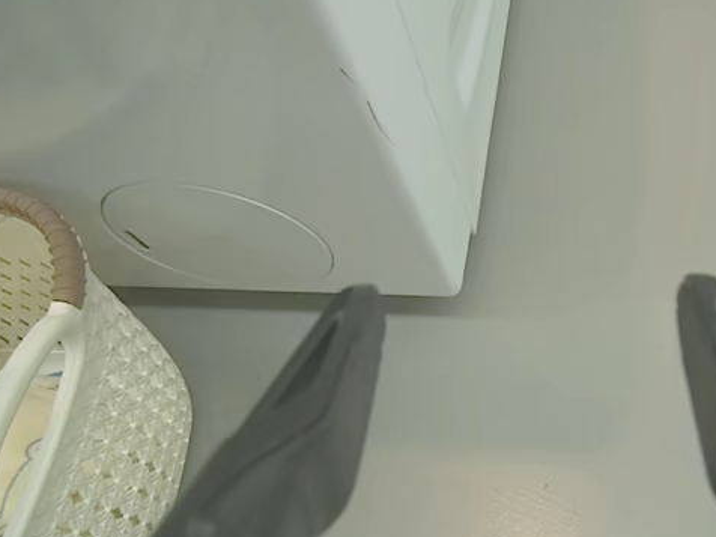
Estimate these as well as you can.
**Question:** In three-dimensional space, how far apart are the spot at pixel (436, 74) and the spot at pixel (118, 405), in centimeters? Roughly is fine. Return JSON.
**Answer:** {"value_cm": 20}

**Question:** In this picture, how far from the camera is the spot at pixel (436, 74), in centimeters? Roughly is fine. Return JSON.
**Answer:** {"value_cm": 33}

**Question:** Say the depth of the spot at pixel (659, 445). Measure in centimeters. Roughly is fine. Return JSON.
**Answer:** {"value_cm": 36}

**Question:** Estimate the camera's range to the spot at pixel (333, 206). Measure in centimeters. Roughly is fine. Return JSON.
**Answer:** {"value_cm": 33}

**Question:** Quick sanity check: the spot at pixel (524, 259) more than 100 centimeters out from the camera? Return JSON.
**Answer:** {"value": false}

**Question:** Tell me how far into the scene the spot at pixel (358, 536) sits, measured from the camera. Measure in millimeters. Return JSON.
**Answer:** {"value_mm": 388}

